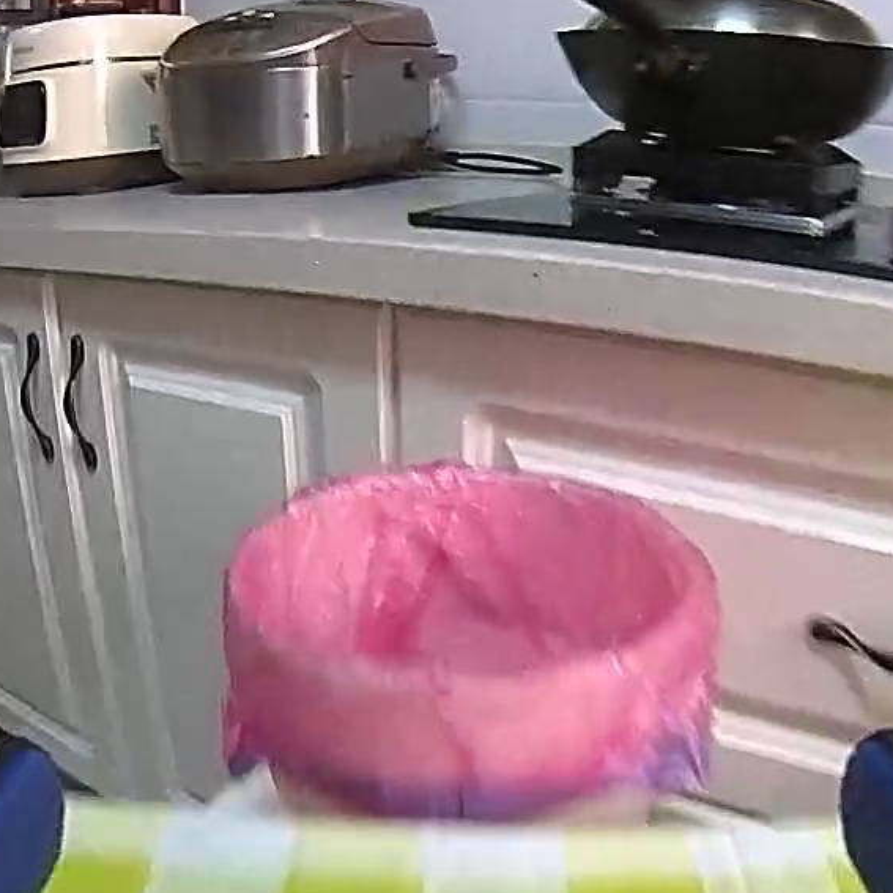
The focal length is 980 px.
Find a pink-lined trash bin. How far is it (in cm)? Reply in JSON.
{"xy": [443, 638], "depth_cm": 61.1}
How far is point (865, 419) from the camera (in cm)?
49.9
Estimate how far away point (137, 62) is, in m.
1.054
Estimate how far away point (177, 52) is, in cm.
93.7
